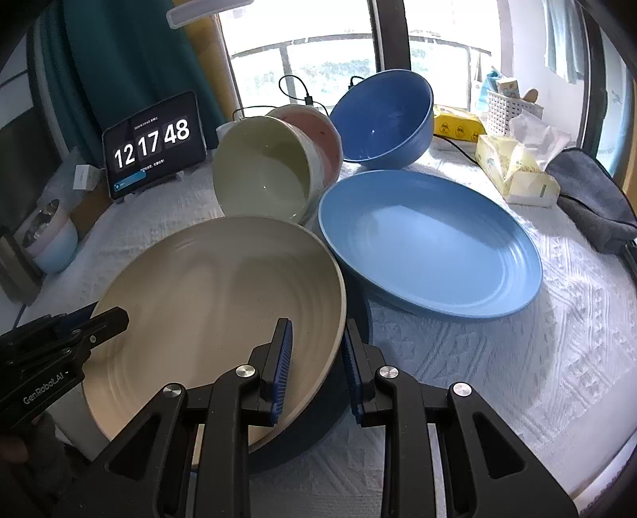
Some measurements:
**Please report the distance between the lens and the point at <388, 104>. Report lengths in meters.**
0.310 meters.

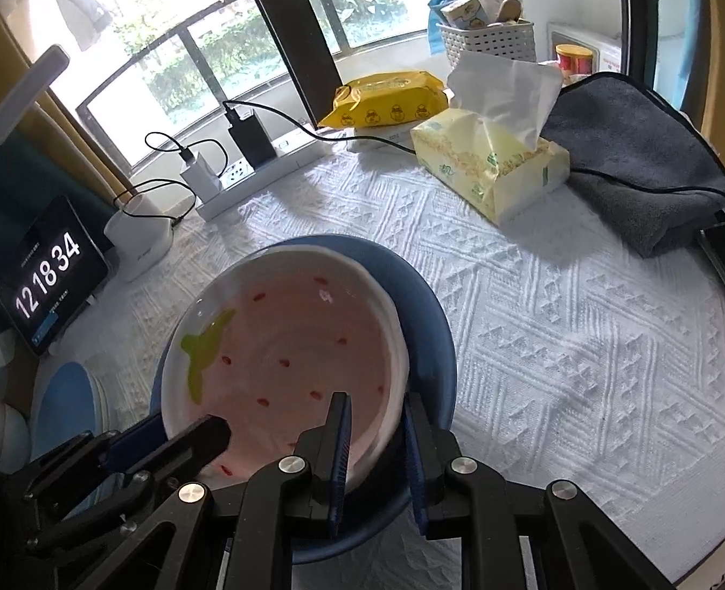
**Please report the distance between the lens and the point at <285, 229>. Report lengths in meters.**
0.337 meters.

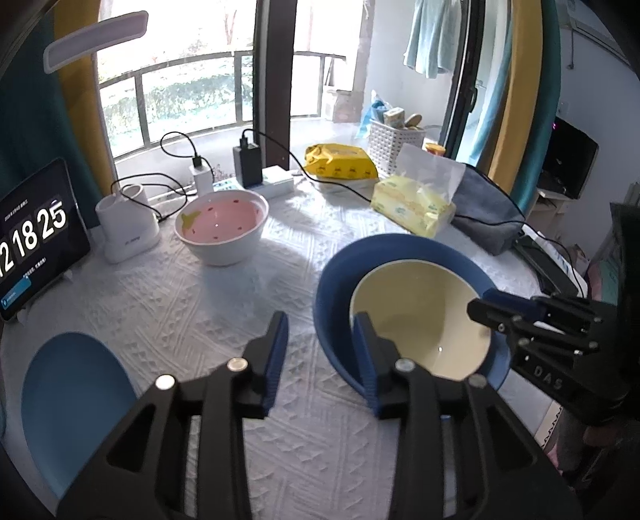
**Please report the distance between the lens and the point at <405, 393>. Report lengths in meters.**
0.067 meters.

